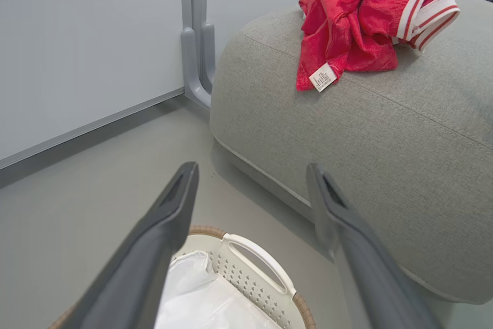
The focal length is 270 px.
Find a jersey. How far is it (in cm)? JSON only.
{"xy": [375, 6], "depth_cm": 32.3}
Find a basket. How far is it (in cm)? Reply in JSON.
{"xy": [277, 298], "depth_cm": 36.5}
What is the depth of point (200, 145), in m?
0.726
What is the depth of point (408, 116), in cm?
33.4
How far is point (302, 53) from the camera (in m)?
0.375
